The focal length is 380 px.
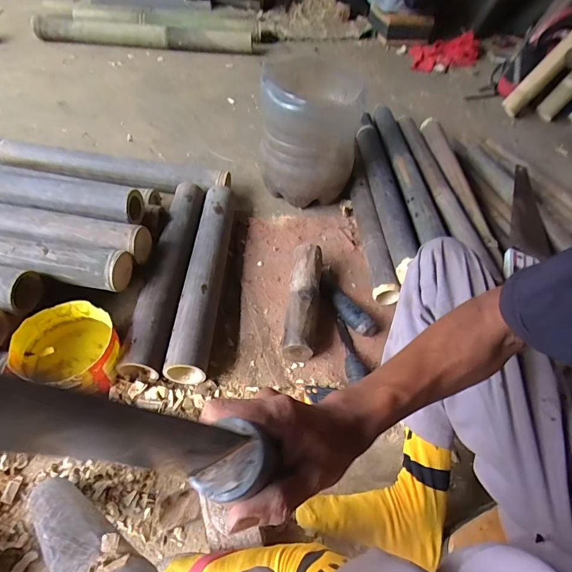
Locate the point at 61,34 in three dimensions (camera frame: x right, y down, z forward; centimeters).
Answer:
(-88.1, -98.6, 158.7)

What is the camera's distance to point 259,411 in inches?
8.67

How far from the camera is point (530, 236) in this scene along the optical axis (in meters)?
0.811

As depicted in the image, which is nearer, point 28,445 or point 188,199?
point 28,445

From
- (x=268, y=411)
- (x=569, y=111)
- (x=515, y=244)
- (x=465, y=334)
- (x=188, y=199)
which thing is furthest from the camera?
(x=569, y=111)

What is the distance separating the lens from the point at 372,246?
834 mm

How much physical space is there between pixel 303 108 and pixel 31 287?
1.997 feet

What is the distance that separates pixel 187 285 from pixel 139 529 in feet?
1.328

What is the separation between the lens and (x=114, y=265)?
679 millimetres

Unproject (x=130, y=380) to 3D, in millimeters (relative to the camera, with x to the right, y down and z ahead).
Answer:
(-267, 164, 662)

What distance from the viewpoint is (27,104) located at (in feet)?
4.090

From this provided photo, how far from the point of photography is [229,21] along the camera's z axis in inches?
69.45

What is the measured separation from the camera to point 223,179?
96.7 centimetres

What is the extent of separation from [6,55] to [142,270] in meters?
1.272

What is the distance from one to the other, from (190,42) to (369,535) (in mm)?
1839

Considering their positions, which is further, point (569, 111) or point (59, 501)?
point (569, 111)

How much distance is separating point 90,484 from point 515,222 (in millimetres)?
941

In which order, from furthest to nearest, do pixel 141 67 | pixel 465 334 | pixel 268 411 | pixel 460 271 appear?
pixel 141 67
pixel 460 271
pixel 465 334
pixel 268 411

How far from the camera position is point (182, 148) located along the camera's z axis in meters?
1.167

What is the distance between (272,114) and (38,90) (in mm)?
941

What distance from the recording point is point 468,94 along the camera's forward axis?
1.327 m

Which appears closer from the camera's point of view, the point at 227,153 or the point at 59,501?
the point at 59,501

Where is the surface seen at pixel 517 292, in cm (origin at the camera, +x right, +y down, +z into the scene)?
(18.5, 0.5, 29.6)
